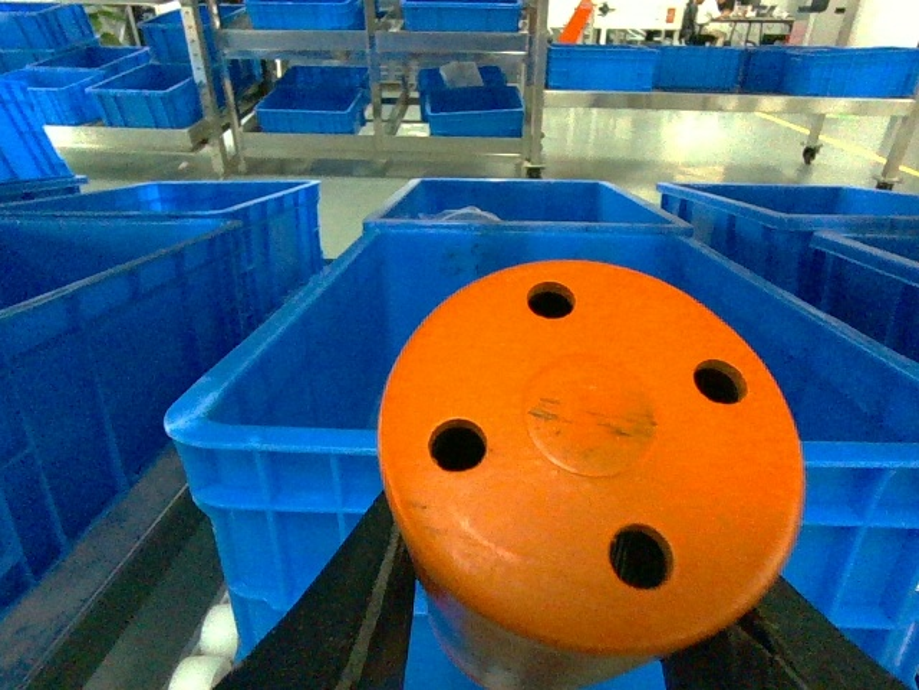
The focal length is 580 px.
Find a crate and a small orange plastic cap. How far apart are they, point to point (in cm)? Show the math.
Crate: at (273, 434), depth: about 20.0 cm
Small orange plastic cap: at (592, 449), depth: about 6.0 cm
Gap across the image: about 8.3 cm
Depth gap = 20.0 - 6.0 = 14.0 cm
Straight-line distance = sqrt(gap across the image^2 + depth gap^2) = sqrt(8.3^2 + 14.0^2) = 16.3 cm
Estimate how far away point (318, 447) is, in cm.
19.4
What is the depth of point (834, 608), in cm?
22.6
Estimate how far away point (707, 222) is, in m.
0.827
